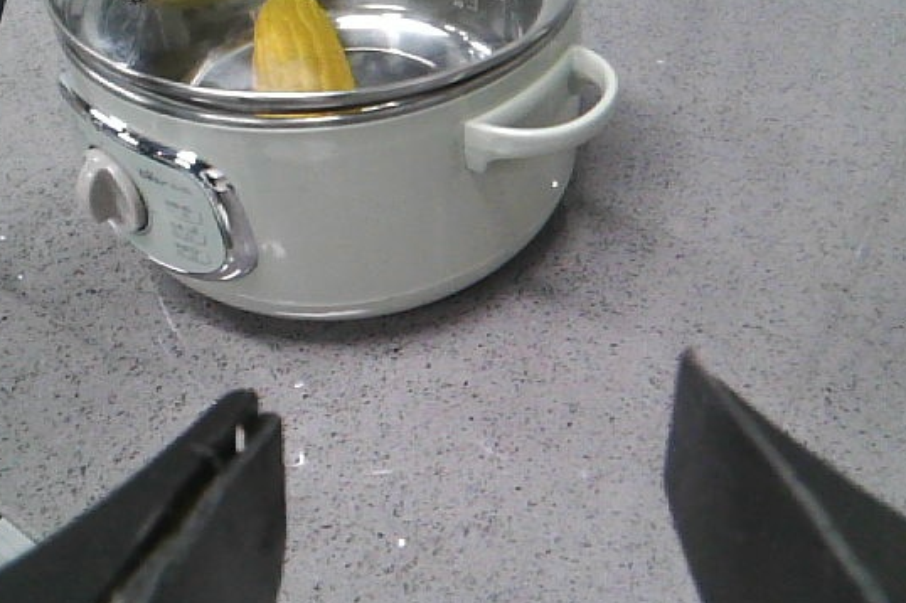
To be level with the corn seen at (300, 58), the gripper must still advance 304 millimetres.
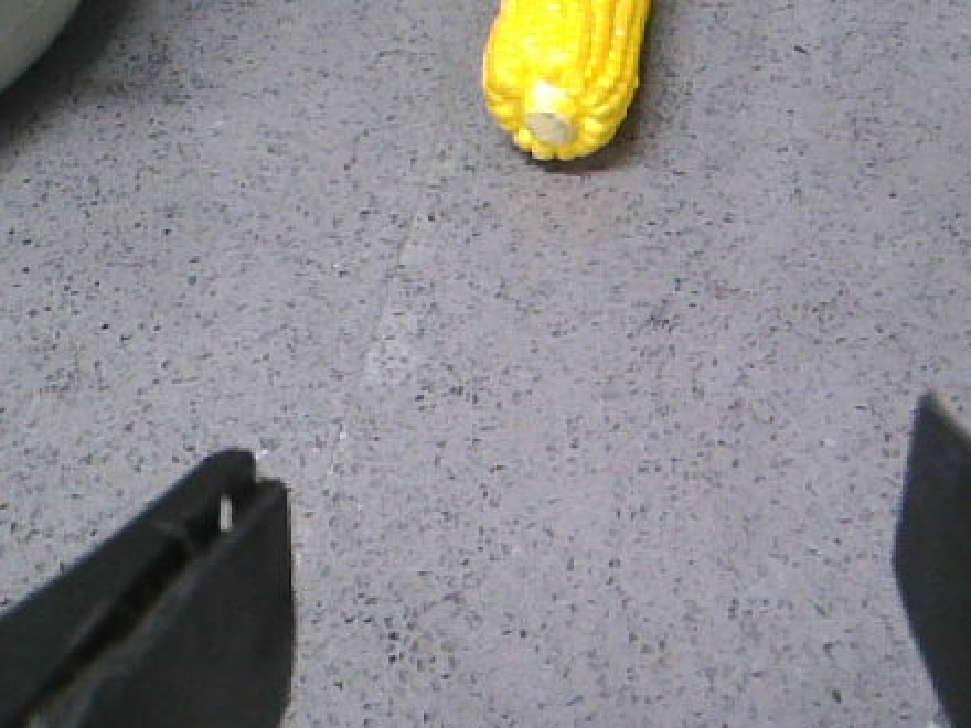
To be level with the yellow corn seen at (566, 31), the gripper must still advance 244 millimetres.
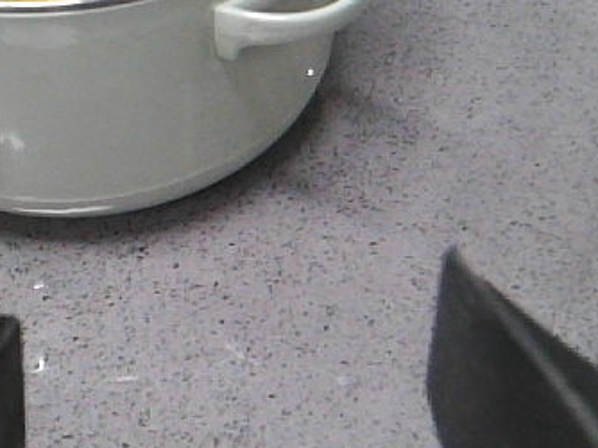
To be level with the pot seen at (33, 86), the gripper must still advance 206 millimetres.
